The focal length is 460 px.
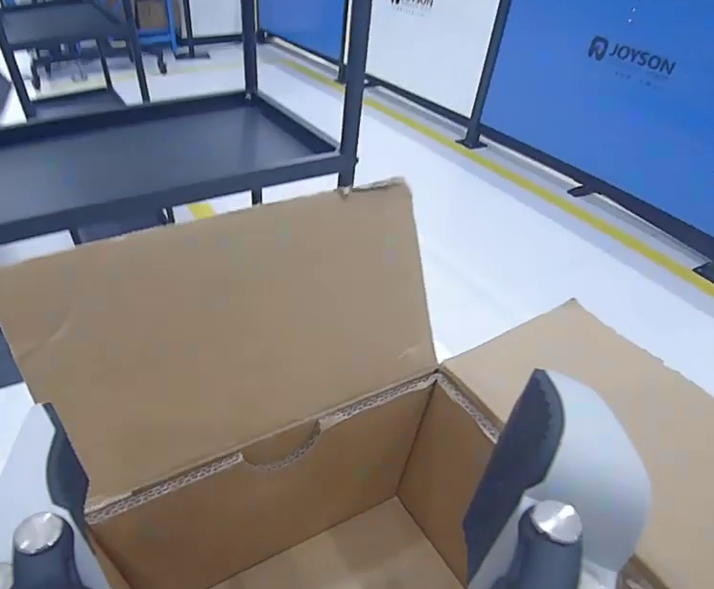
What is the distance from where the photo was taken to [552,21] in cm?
233.8

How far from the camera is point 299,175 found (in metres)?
0.662

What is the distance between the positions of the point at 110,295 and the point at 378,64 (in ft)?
10.763

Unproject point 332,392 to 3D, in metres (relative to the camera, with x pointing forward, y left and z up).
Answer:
(0.273, 0.016, -0.062)

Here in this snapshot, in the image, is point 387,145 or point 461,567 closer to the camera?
point 461,567

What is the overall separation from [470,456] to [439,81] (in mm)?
2874

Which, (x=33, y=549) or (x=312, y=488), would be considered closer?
(x=33, y=549)

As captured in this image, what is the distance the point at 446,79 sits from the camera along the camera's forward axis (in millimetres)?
2788

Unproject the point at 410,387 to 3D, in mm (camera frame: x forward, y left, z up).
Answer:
(300, -33, -63)

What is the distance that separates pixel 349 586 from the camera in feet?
1.064

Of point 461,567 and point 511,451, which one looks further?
point 461,567

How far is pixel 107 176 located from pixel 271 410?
50.8 centimetres

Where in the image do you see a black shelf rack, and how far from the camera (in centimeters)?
(91,157), 66.2 centimeters

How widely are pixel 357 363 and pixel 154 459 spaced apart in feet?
0.414

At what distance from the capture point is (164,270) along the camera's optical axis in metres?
0.228

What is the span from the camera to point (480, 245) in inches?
77.75

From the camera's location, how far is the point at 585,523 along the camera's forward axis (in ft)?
0.254

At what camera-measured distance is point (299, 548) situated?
341 mm

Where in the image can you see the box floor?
(322,560)
